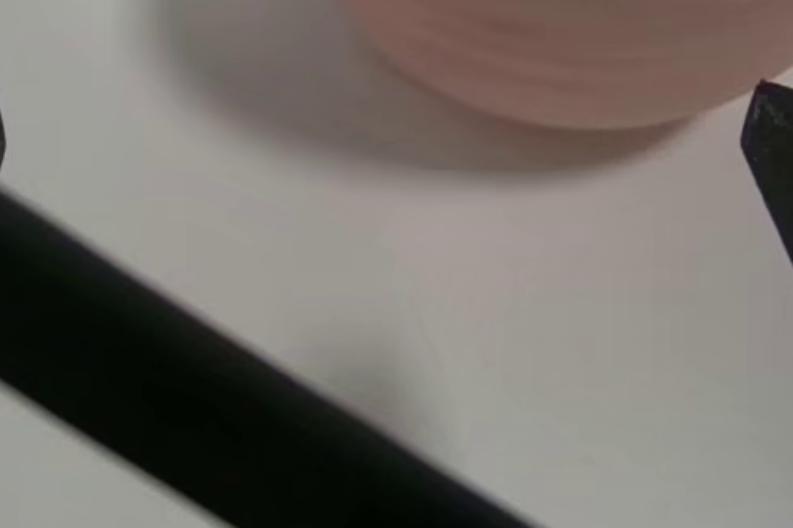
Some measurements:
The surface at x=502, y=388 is 0 mm above the table.
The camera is 185 mm above the table.
